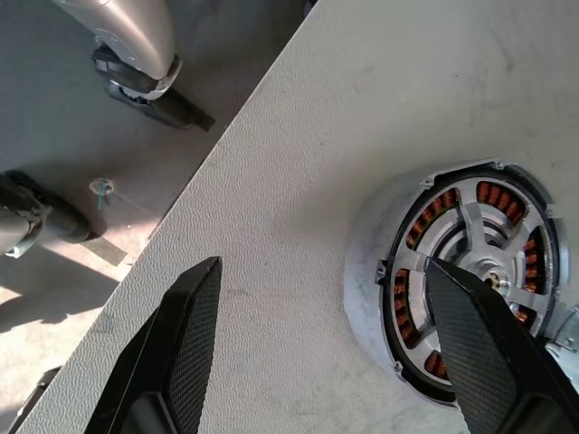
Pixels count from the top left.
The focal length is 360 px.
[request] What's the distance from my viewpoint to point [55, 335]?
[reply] Point [55, 335] sits about 74.3 cm away.
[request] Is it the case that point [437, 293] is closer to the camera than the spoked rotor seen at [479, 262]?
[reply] Yep
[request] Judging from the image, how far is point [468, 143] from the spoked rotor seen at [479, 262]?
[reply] Close to 5.4 cm.
